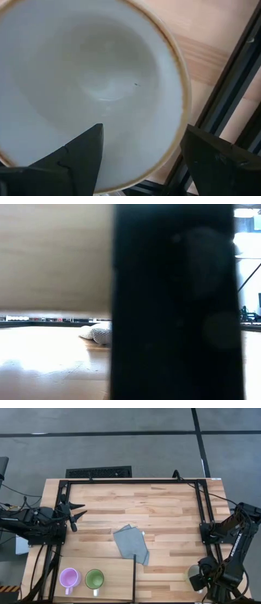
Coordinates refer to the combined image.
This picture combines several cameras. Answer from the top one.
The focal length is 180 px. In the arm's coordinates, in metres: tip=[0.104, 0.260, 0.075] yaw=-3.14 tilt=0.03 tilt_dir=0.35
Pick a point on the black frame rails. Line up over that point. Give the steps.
Black frame rails: pixel (243, 81)
Where the gripper would land: (136, 87)
Gap right in the image ≈ 0.100 m
Gap up in the image ≈ 0.013 m
Image right, in the arm's axes = (cos(yaw), sin(yaw)) = (cos(-3.14), sin(-3.14)) = (-1.000, -0.002)
Image up, in the arm's axes = (-sin(yaw), cos(yaw)) = (0.002, -1.000)
Move = gap right × image right + gap up × image up = 0.100 × (-1.000, -0.002) + 0.013 × (0.002, -1.000) = (-0.100, -0.013) m
Goal = tip + move = (0.104, 0.260) + (-0.100, -0.013) = (0.004, 0.247) m
Distance to move = √((-0.100)² + (-0.013)²) = 0.101 m
Lined up before moving (within 0.02 m)? 0.101 ≥ 0.02, so no
